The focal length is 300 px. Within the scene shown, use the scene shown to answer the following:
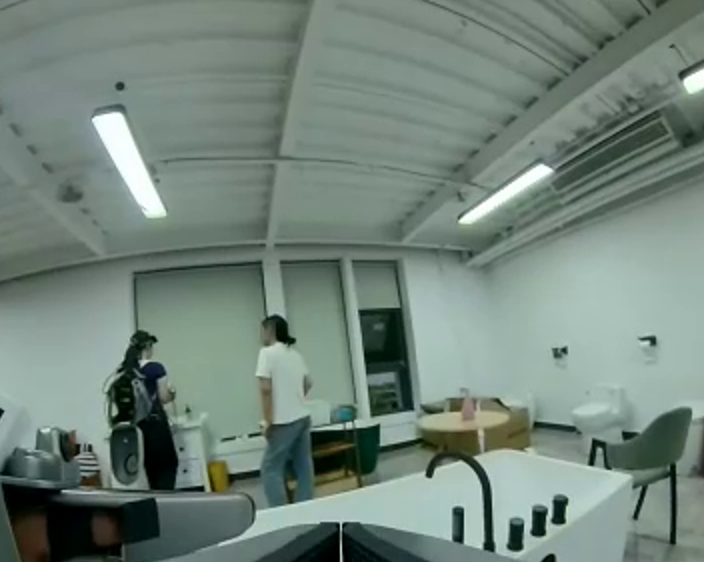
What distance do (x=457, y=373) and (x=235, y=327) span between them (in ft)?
9.40

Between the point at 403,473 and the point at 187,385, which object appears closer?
the point at 403,473

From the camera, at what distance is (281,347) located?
1.97 meters

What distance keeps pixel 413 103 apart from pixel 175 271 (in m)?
2.92

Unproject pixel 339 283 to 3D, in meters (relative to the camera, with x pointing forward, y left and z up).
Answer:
(3.851, 0.162, -0.021)

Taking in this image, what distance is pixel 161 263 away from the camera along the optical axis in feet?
10.54

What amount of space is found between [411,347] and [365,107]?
2.74 m

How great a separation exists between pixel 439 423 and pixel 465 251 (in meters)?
3.38

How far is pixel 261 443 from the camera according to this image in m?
2.85

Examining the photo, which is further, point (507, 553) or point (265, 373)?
point (265, 373)

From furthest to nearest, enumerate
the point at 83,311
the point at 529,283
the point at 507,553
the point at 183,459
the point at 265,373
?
the point at 529,283
the point at 83,311
the point at 183,459
the point at 265,373
the point at 507,553

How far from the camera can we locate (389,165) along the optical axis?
2.78m

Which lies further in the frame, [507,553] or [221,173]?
[221,173]

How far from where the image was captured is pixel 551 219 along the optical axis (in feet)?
10.03

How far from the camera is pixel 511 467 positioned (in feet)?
4.00

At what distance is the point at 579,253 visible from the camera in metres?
3.13

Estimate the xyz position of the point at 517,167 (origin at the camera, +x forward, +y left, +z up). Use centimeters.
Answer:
(282.3, -155.5, 116.7)

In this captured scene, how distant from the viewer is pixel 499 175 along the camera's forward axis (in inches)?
115.99

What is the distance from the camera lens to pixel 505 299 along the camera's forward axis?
162.48 inches

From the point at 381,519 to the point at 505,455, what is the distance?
2.473ft

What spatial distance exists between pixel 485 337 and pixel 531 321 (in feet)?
2.27

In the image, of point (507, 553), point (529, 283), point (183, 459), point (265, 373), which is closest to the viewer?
point (507, 553)

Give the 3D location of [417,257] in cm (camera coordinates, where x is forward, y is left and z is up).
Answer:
(421.3, -87.8, 34.2)
